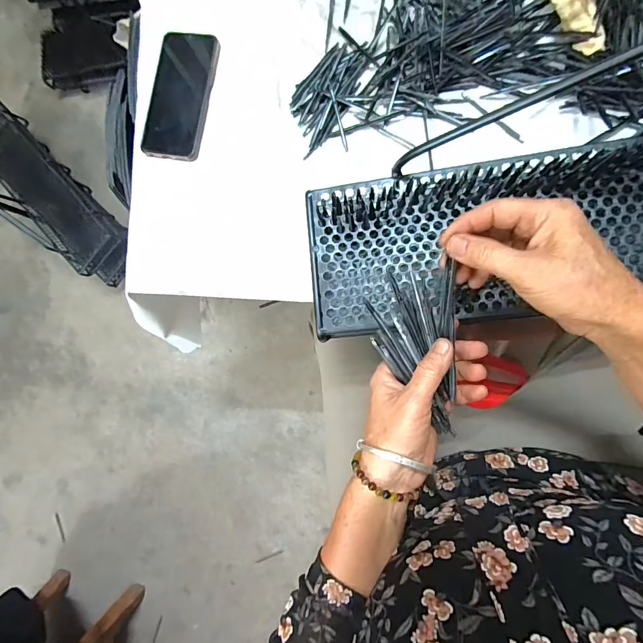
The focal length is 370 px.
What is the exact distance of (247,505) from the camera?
1074mm

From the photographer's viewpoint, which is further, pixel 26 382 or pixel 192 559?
pixel 26 382

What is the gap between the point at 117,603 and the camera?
1055 mm

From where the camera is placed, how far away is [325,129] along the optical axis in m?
0.45

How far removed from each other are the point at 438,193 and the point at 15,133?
4.345 feet

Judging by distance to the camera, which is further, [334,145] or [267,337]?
[267,337]

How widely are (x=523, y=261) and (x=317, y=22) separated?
0.42 meters

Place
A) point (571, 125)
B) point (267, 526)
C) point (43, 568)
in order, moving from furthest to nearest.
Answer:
1. point (43, 568)
2. point (267, 526)
3. point (571, 125)

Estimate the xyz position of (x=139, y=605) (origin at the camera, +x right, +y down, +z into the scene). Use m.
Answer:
(-0.542, 0.846, 1.103)

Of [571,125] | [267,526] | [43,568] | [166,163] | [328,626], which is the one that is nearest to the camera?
[328,626]

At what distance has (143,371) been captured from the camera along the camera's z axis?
1126mm

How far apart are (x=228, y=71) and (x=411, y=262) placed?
0.36 metres

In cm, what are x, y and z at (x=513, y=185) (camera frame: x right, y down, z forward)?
(17.0, -12.0, 32.7)

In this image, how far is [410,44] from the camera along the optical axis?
418mm

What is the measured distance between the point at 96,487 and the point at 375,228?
1219 millimetres

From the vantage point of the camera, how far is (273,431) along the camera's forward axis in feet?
3.48

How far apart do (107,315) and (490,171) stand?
1.24 m

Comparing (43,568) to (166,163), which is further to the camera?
(43,568)

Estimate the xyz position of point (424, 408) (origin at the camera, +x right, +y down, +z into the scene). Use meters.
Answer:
(0.077, 0.065, 0.277)

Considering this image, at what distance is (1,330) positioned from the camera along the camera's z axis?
4.102 feet

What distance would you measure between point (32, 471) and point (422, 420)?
1.31 metres

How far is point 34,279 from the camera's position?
1.26 m

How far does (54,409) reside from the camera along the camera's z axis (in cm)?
114.9
